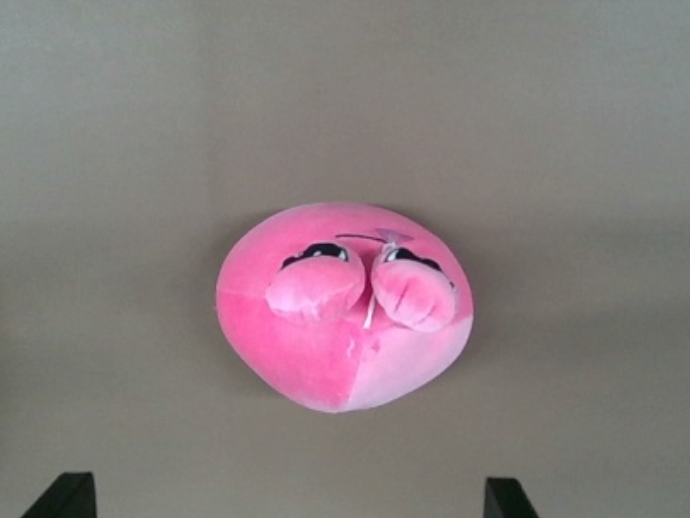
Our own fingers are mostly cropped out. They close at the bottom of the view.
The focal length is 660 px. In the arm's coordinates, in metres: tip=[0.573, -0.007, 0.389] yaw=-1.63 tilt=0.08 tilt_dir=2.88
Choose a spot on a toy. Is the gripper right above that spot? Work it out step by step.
Toy: at (348, 304)
Spot straight below the gripper: (323, 294)
Offset right in the picture ≈ 0.014 m
Offset up in the picture ≈ -0.009 m
Picture right, in the arm's axes = (cos(yaw), sin(yaw)) = (cos(-1.63), sin(-1.63)) = (-0.059, -0.998)
Picture up, in the arm's axes = (-sin(yaw), cos(yaw)) = (0.998, -0.059)
Move = offset right × picture right + offset up × picture up = 0.014 × (-0.059, -0.998) + (-0.009) × (0.998, -0.059) = (-0.010, -0.013) m
Goal = tip + move = (0.573, -0.007) + (-0.010, -0.013) = (0.563, -0.020) m
Length of the move = √((-0.010)² + (-0.013)²) = 0.016 m
Lined up (within 0.02 m)? 0.016 < 0.02, so yes
